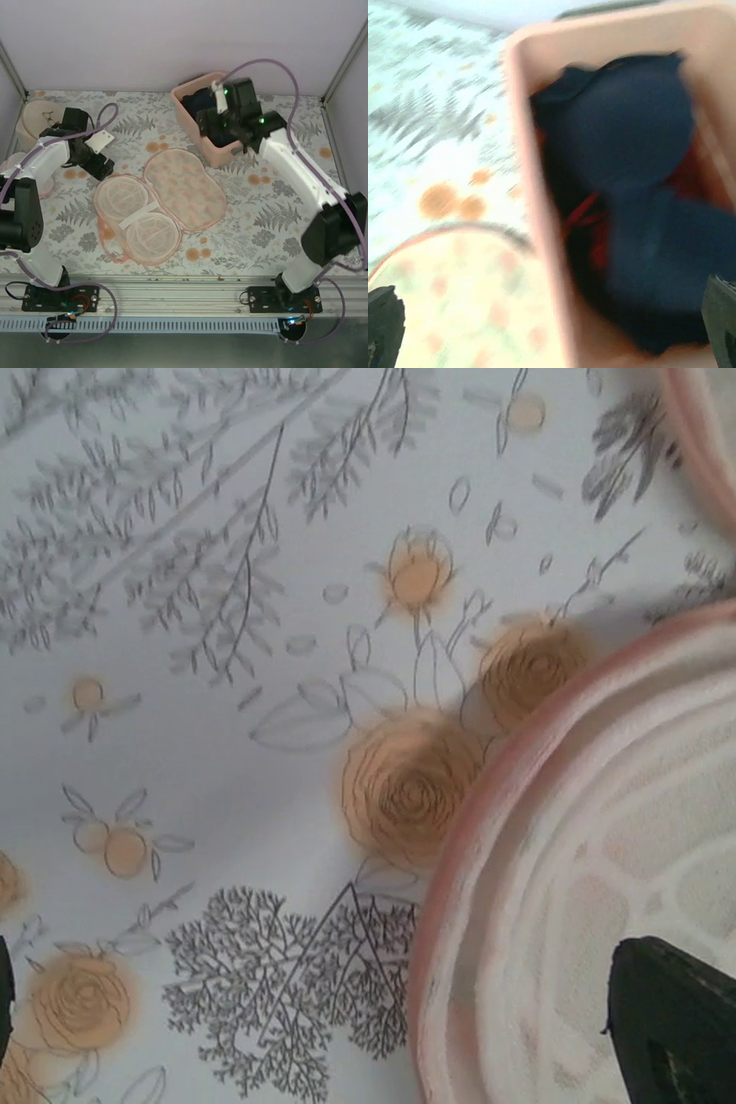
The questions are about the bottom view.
please estimate depth for the point at (x=73, y=865)
Report lengths in mm.
Approx. 168 mm.
So how far away from us is the point at (x=100, y=995) in this picture in mm?
Approx. 169 mm.
If you measured straight from the point at (x=73, y=865) to the point at (x=570, y=833) with a ruler, what would you get in mm?
Approx. 124 mm.
Could you tell me how far apart the point at (x=61, y=544) and the point at (x=403, y=491) really are in mm?
Approx. 89 mm.
Work out how far the point at (x=570, y=833) is from the camera's viewpoint. Report lengths in mm.
Approx. 153 mm.
distance camera the point at (x=662, y=579)
Report lengths in mm.
Approx. 173 mm.
